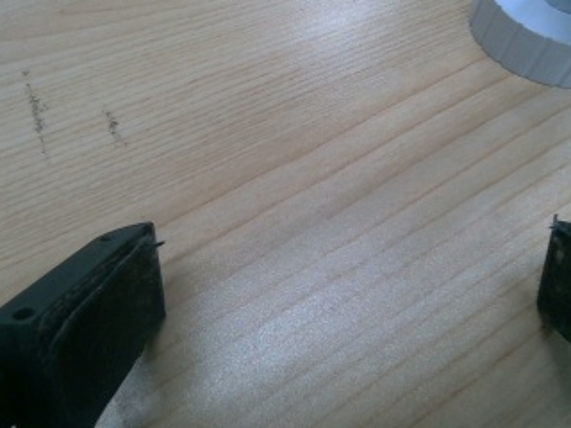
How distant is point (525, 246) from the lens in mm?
98

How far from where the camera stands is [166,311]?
9.7 cm

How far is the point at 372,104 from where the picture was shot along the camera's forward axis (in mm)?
122

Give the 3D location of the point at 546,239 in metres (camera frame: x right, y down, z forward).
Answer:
(0.069, 0.007, 0.098)

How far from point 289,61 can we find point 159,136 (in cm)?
5.0

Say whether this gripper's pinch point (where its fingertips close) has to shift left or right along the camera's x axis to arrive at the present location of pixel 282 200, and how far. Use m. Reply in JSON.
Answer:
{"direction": "left", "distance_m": 0.017}

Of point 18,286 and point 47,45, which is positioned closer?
point 18,286

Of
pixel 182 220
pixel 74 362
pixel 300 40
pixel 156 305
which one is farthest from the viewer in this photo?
pixel 300 40

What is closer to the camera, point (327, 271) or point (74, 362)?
point (74, 362)

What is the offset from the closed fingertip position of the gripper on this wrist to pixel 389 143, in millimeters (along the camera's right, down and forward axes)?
(15, -29, 2)

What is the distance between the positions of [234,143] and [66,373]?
77 mm

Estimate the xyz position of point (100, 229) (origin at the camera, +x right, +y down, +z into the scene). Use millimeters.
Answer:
(-50, 4, 109)

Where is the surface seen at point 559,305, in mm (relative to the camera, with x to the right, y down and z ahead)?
(57, 19, 76)

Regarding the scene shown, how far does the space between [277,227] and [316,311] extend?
0.082ft

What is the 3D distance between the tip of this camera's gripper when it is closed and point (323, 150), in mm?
27

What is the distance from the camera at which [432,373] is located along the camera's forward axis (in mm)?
86

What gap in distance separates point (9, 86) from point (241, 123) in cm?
8.1

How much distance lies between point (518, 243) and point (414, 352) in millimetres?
41

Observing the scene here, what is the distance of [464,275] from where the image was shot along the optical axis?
9.5 centimetres

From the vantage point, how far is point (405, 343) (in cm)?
8.9

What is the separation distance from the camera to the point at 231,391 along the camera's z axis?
0.288ft

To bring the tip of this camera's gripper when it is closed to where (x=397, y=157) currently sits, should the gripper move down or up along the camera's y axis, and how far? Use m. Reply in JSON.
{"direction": "up", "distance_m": 0.024}

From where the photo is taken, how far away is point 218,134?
0.121 metres

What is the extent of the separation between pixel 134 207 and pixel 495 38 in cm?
12.6

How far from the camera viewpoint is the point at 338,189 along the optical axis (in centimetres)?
10.9

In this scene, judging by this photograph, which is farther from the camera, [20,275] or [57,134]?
[57,134]

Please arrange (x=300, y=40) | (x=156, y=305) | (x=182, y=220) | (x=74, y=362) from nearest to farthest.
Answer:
(x=74, y=362) < (x=156, y=305) < (x=182, y=220) < (x=300, y=40)
